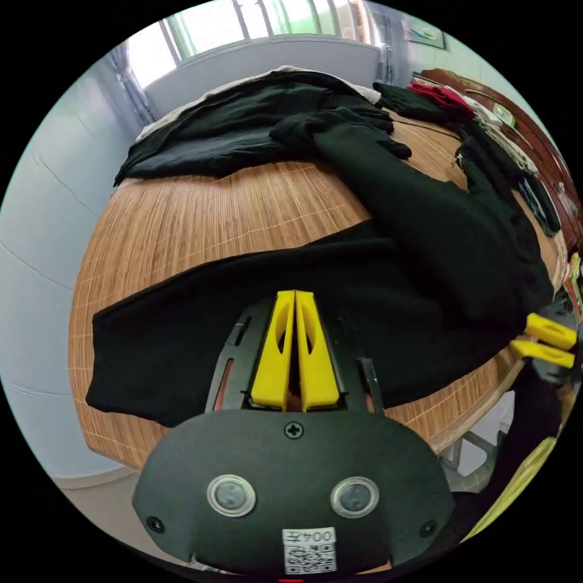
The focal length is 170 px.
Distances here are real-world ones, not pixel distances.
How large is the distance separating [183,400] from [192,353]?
0.069 m

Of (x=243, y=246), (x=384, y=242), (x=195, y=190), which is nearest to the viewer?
(x=384, y=242)

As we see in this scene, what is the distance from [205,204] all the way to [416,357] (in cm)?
49.7

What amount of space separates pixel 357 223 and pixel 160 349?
386 millimetres

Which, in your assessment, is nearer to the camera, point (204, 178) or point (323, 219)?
point (323, 219)

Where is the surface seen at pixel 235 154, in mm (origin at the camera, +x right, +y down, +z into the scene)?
(-147, -363, 333)

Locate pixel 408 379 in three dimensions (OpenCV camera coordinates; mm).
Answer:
(143, 101, 169)

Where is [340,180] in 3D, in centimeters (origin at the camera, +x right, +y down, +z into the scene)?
(10.5, -25.9, 31.9)

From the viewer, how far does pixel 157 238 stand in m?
0.328

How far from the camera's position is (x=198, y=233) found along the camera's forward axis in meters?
0.311

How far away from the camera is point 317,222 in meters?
0.283

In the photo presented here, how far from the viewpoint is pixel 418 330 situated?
0.189 meters

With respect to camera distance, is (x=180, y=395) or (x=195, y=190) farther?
(x=195, y=190)

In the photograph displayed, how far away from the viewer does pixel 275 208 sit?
306 mm

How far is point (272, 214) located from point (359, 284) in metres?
0.208

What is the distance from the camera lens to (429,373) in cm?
16.7

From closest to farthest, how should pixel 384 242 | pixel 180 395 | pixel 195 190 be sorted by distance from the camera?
pixel 180 395
pixel 384 242
pixel 195 190

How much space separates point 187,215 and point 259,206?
187 millimetres

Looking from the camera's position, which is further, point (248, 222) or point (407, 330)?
point (248, 222)

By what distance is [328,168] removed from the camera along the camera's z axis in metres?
0.337

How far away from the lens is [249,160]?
34.9 cm

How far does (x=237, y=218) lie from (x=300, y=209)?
0.125 m

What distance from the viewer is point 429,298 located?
198 mm
